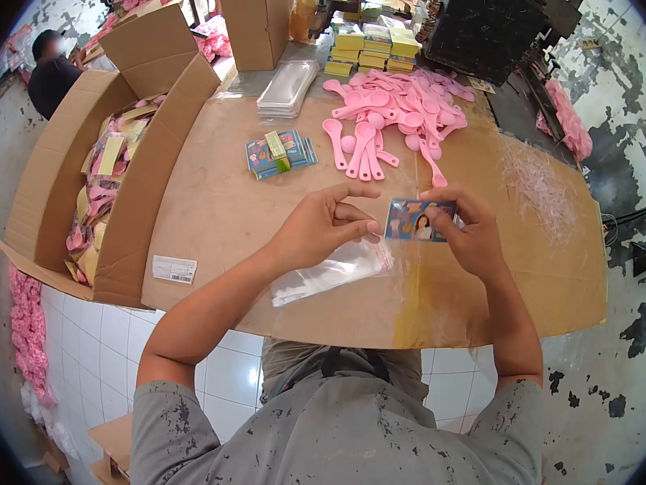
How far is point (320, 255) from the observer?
0.29 metres

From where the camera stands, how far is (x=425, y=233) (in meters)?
0.30

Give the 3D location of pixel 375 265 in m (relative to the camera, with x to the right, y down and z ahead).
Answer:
(0.079, 0.035, 0.366)

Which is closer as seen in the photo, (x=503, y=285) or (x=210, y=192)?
(x=503, y=285)

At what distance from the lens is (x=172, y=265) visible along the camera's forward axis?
36.2 centimetres

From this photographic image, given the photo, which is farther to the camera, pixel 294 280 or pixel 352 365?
pixel 352 365

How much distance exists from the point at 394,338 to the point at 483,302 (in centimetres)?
17.7

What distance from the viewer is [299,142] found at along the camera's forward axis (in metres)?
0.41

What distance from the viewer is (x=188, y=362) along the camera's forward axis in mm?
299

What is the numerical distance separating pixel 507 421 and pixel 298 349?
438 millimetres

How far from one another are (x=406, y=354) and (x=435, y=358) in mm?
779

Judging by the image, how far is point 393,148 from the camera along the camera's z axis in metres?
0.43

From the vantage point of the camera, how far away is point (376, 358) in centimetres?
46.4

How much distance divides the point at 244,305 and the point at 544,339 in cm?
60.0

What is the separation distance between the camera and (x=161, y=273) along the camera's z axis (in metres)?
0.36

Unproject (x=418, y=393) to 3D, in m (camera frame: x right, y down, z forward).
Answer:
(0.207, 0.336, 0.446)

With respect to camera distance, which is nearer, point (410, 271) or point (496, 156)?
point (410, 271)

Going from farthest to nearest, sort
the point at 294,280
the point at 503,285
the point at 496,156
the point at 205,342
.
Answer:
the point at 496,156, the point at 294,280, the point at 205,342, the point at 503,285

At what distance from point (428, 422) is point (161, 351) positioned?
467 millimetres

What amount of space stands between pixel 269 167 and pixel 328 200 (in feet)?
0.53

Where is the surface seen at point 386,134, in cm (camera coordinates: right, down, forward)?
(12.1, -20.8, 43.4)

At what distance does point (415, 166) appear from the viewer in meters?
0.42

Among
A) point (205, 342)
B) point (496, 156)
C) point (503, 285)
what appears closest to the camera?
point (503, 285)
